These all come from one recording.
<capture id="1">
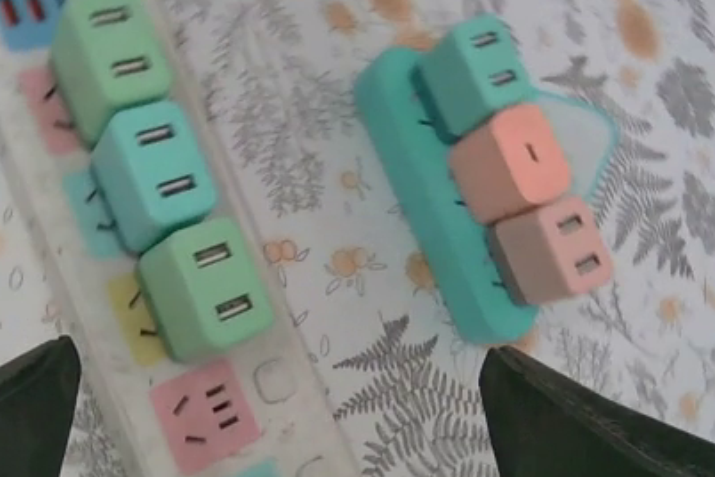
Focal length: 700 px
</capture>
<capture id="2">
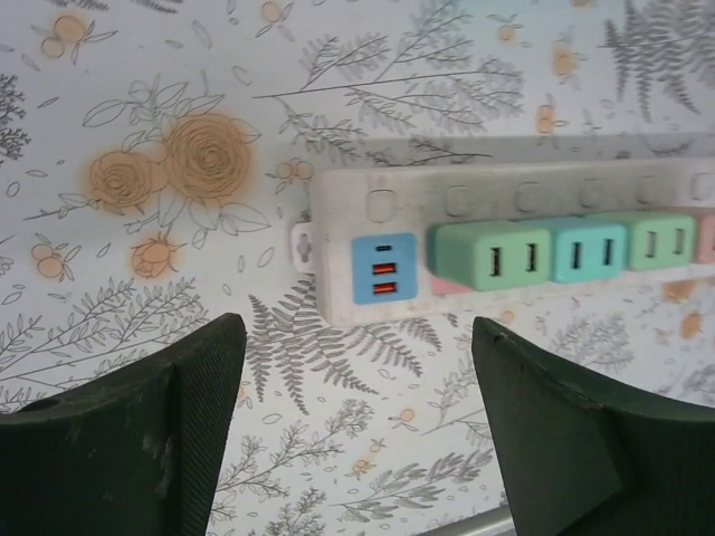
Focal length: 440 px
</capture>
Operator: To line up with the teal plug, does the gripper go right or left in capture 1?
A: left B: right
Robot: A
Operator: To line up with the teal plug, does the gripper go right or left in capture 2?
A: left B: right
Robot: B
